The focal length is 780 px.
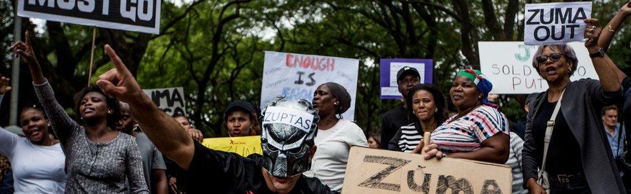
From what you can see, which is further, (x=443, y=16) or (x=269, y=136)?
(x=443, y=16)

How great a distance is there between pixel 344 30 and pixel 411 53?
2942 mm

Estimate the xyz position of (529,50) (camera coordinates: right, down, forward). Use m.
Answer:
(2.35, -0.51, 8.55)

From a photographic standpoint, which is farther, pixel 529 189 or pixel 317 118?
pixel 529 189

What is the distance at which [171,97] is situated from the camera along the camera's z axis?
11.4 meters

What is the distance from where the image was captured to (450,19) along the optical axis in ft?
51.8

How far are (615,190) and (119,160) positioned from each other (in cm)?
301

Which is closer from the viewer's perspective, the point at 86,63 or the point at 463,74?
the point at 463,74

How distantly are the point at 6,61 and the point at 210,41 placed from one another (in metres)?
6.53

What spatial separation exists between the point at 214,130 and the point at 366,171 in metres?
15.7

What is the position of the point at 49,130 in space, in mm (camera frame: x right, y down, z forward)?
(-2395, 300, 7012)

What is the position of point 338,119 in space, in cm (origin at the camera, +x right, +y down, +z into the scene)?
(17, 17, 584)

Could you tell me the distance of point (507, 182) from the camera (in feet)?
10.9

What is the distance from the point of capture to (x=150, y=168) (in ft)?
18.6

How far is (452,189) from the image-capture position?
133 inches

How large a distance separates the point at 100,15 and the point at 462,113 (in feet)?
11.2

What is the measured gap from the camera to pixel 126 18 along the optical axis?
680cm

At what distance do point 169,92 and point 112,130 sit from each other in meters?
6.17

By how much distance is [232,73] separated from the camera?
1892 centimetres

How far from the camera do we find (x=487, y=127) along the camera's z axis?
14.5ft

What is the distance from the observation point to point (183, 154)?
2762 millimetres

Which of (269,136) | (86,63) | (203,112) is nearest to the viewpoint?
(269,136)

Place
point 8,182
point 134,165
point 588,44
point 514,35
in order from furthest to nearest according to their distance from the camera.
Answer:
point 514,35 > point 8,182 > point 134,165 > point 588,44
